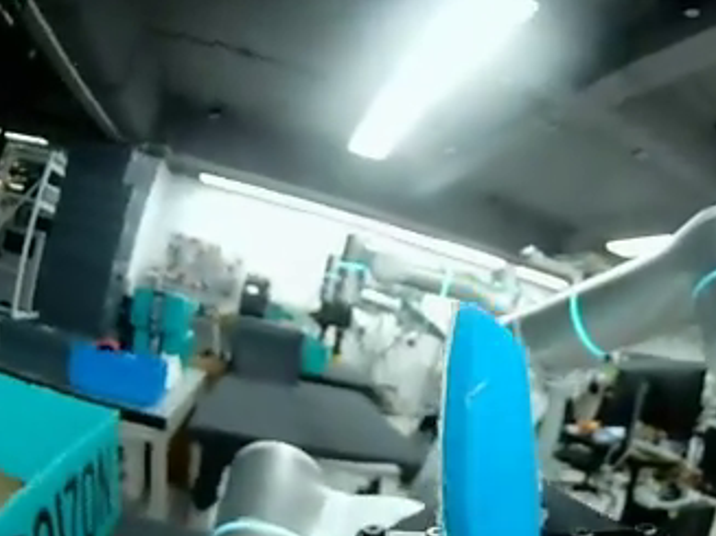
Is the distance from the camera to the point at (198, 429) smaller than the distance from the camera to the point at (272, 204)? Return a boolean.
true

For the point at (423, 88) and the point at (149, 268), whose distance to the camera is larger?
the point at (149, 268)

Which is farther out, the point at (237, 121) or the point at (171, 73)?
the point at (237, 121)

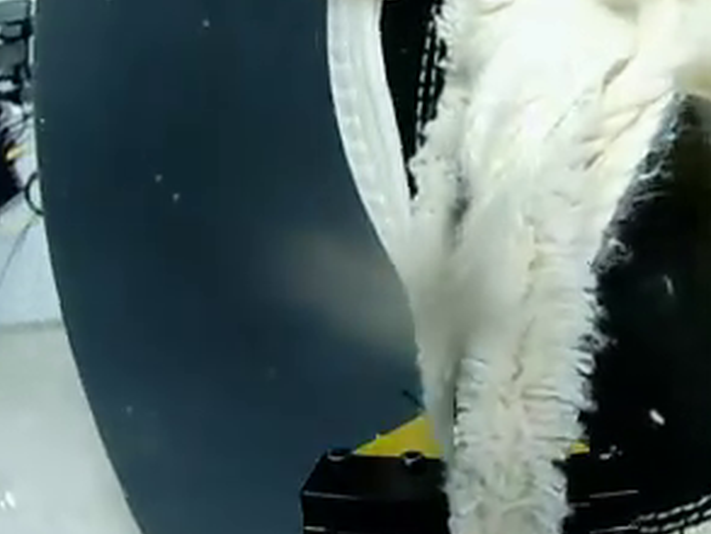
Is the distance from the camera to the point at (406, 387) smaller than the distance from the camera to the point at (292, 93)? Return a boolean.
false

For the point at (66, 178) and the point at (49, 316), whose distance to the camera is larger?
the point at (49, 316)

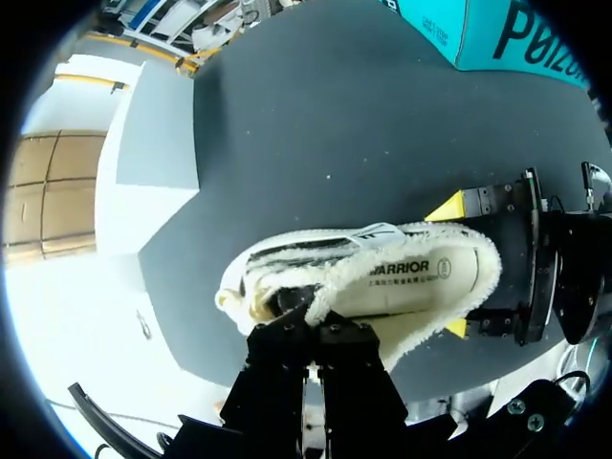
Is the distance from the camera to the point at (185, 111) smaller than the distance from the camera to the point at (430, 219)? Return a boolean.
false

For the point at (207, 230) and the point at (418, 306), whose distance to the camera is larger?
the point at (207, 230)

